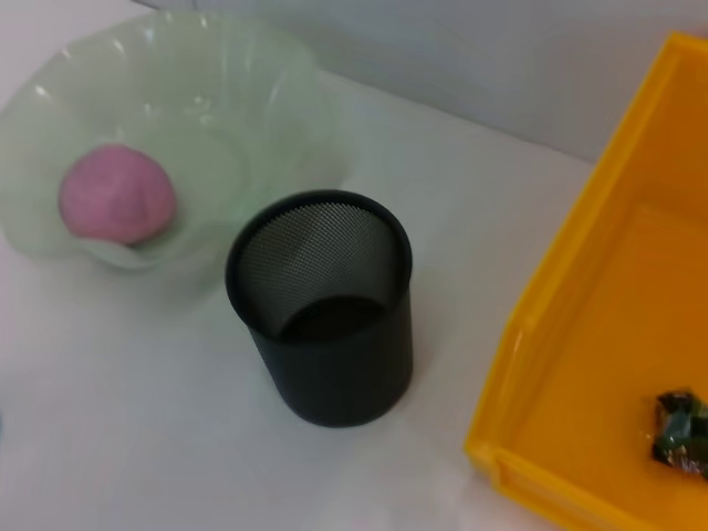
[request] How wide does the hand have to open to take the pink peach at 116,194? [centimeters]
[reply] 6.4 cm
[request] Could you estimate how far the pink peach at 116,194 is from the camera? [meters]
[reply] 0.390 m
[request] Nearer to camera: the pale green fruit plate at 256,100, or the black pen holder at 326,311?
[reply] The black pen holder
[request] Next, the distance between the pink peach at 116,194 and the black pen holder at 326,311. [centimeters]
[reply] 13.9 cm
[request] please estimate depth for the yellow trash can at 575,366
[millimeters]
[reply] 358 mm
